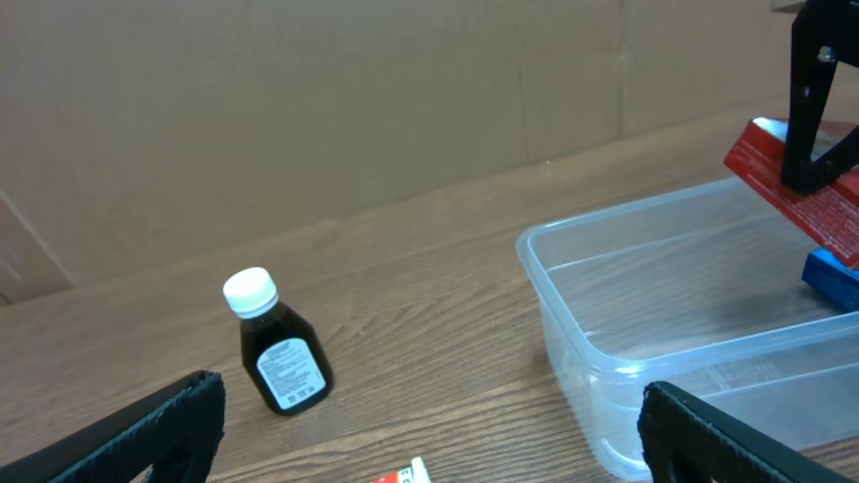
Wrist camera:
**Question:** The container at x=678, y=302 — depth? [centimeters]
**Answer:** ~33 centimeters

**Question:** left or right to line up w/ the container at x=678, y=302?
**Answer:** Right

**Question:** The white cap at x=248, y=287, relative to the gripper: left side or right side?
**Answer:** Left

